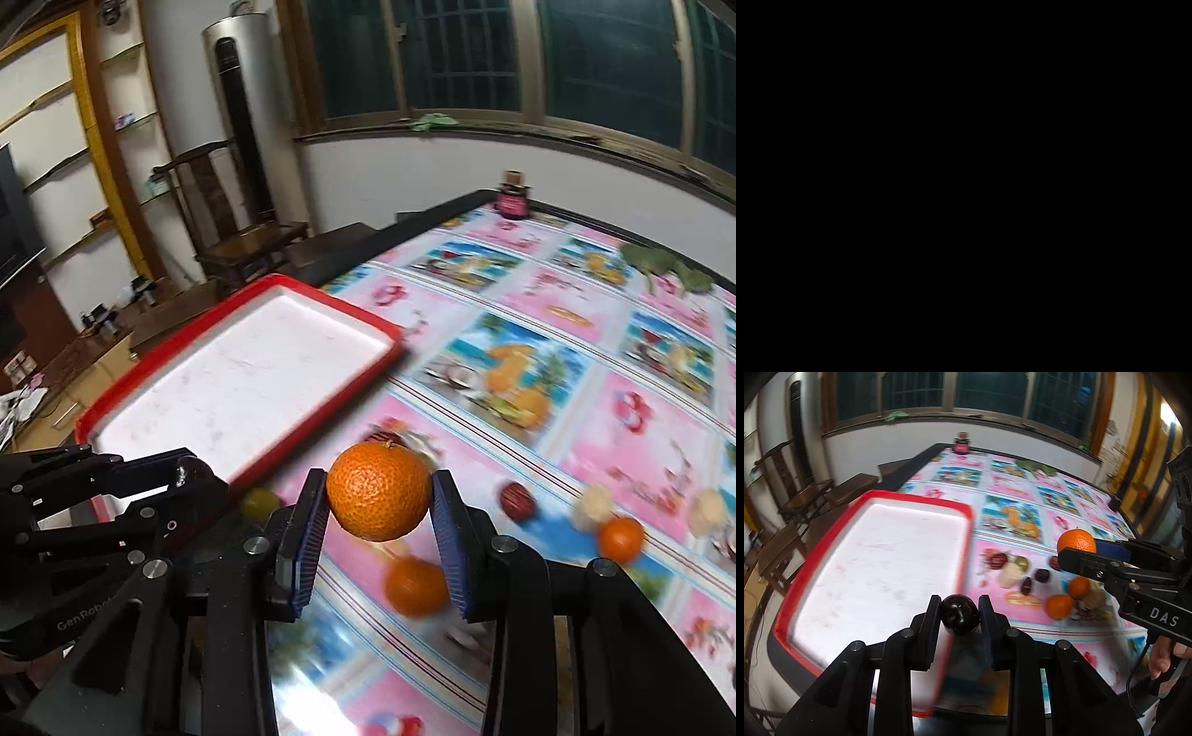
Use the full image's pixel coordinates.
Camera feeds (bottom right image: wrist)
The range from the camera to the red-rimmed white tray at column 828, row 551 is 21 centimetres.
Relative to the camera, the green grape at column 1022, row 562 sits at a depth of 23 centimetres.
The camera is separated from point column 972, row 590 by 22 centimetres.
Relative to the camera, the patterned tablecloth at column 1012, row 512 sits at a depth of 34 centimetres.
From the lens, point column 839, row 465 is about 136 centimetres away.
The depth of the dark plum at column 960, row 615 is 11 centimetres.
